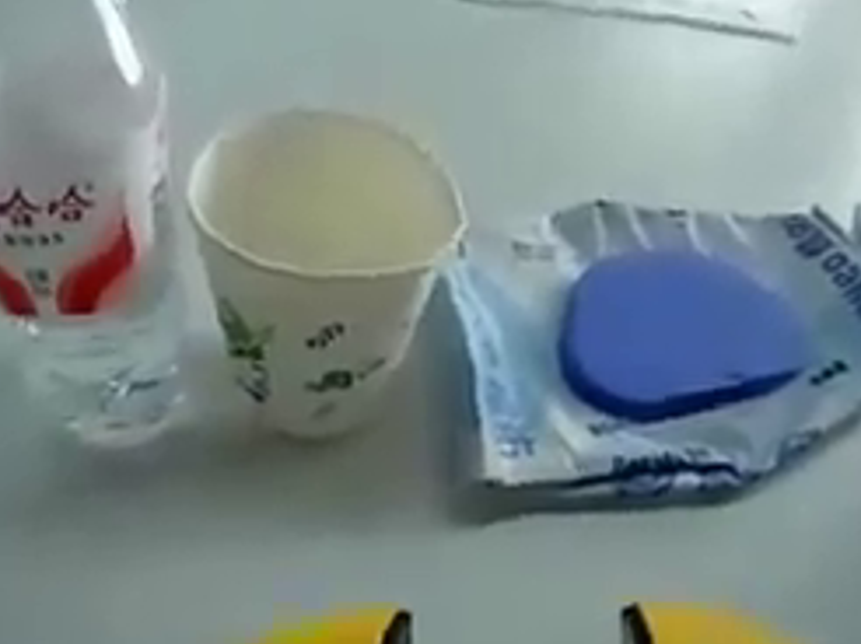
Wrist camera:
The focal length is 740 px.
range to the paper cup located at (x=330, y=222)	0.207 meters
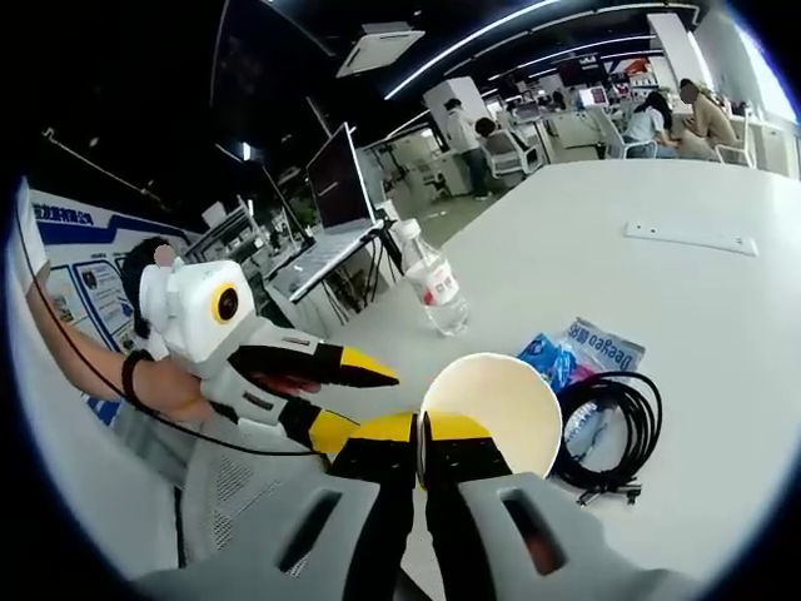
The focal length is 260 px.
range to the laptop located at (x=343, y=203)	0.622 meters
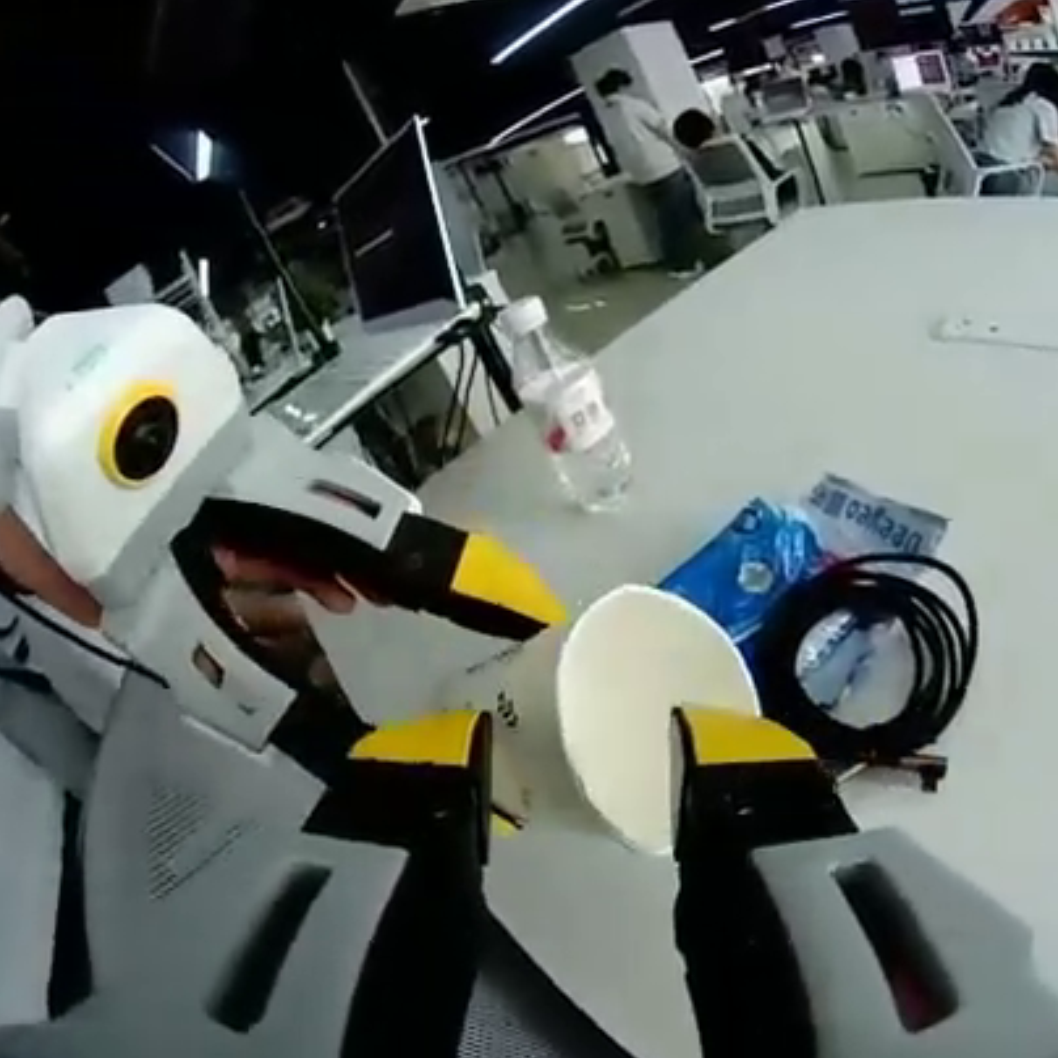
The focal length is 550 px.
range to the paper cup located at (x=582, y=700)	0.106 meters
